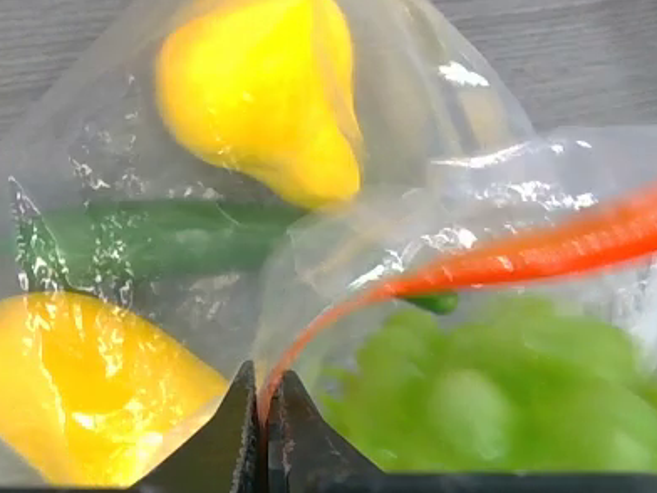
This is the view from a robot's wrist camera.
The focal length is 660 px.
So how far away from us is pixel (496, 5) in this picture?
About 32.8 centimeters.

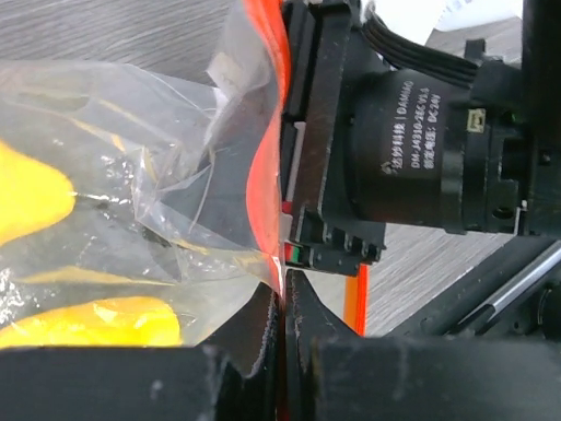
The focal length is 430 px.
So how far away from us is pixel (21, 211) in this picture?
About 26.2 centimeters.

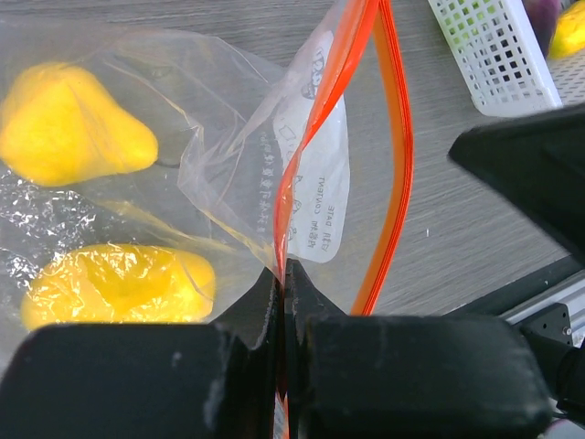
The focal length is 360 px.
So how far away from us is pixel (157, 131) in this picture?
About 26.7 centimeters.

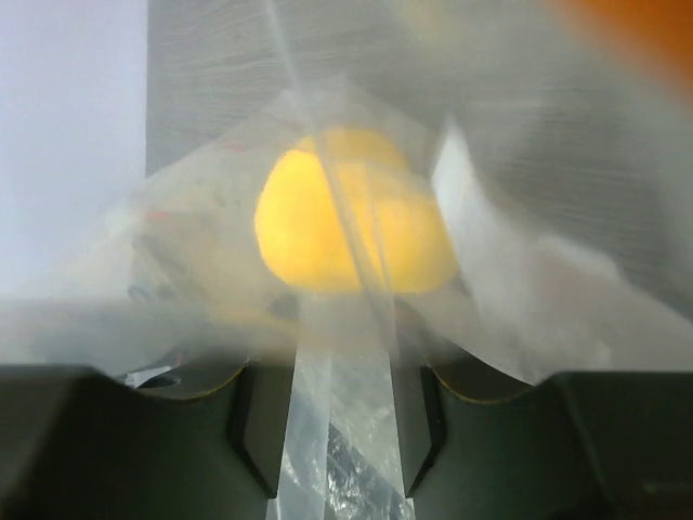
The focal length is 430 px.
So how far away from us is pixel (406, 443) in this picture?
About 10.6 centimeters.

